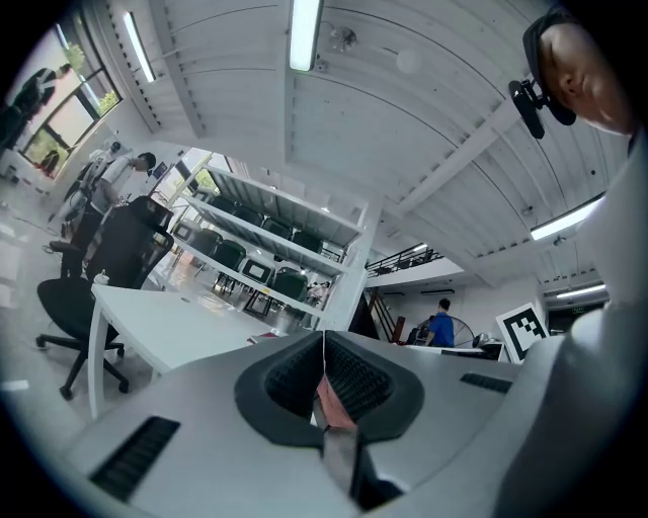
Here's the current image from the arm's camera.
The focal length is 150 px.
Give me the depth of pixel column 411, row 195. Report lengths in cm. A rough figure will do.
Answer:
203 centimeters
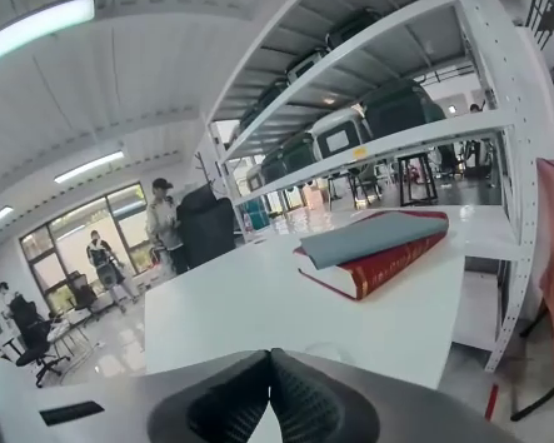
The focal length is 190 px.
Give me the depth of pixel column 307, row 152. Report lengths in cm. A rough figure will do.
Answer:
120 centimeters
